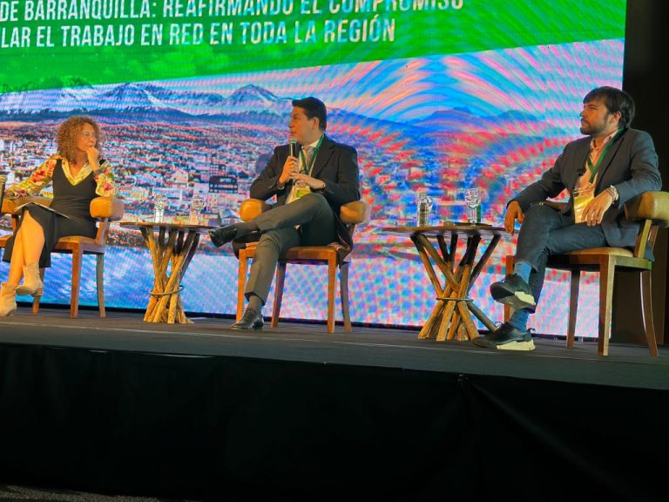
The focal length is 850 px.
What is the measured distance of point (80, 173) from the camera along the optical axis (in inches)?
200

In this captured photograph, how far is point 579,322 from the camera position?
5207 mm

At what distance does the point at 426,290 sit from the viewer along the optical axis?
544 cm

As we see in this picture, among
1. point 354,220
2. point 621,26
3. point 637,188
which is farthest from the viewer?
point 621,26

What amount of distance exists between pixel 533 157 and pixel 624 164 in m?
1.56

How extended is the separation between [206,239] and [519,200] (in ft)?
8.68

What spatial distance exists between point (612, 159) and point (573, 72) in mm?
1618

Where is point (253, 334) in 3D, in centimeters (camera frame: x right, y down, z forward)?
(-34, 35, 357)

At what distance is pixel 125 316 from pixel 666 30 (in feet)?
12.2

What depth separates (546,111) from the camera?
17.3 ft

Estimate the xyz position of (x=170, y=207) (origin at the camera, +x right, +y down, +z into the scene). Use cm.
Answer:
(-115, -30, 594)

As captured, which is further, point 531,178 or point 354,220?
point 531,178

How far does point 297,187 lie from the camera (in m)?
4.58

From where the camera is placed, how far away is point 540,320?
207 inches

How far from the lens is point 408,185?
5.44m

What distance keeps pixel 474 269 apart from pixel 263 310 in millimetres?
1872

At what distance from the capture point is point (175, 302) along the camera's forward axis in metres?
4.76

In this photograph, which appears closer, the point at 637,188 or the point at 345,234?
the point at 637,188

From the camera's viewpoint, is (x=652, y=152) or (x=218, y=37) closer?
(x=652, y=152)

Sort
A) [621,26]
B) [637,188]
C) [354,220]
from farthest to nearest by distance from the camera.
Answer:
[621,26] > [354,220] > [637,188]

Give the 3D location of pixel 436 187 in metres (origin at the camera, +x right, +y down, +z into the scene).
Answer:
(0.65, -0.40, 5.39)

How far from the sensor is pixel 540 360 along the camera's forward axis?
105 inches

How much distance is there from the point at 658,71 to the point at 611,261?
2.04 m
